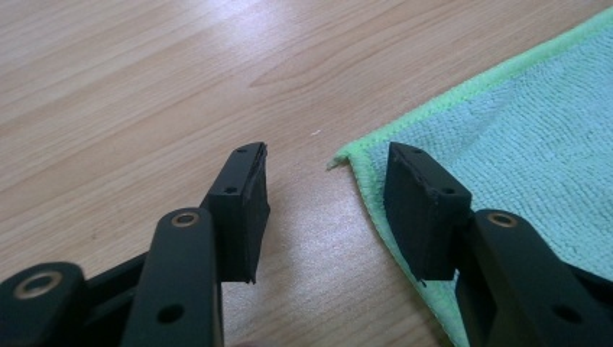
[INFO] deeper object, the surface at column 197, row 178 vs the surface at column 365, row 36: the surface at column 365, row 36
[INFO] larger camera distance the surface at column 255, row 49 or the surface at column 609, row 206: the surface at column 255, row 49
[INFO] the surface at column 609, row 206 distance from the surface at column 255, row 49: 15.1 cm
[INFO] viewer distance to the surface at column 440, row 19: 14.8 cm
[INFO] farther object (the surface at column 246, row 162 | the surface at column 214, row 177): the surface at column 214, row 177
